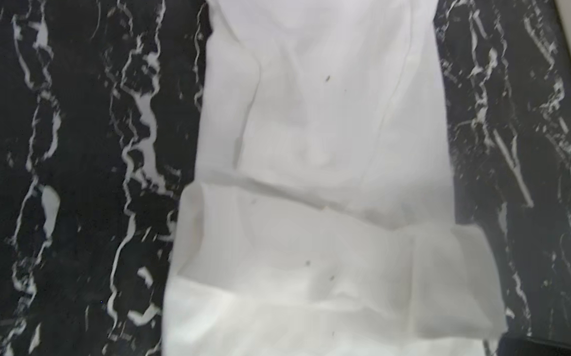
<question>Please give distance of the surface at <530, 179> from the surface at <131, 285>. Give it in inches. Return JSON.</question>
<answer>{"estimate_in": 14.9}</answer>
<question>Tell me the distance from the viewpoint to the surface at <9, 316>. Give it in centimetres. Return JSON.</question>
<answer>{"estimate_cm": 16.2}</answer>
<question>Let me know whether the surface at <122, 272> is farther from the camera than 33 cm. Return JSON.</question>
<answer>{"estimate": false}</answer>
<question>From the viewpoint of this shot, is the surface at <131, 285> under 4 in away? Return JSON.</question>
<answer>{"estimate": false}</answer>
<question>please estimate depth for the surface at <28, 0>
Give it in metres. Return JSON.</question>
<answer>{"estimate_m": 0.200}</answer>
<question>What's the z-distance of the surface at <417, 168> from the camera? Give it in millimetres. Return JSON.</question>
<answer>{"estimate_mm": 297}</answer>
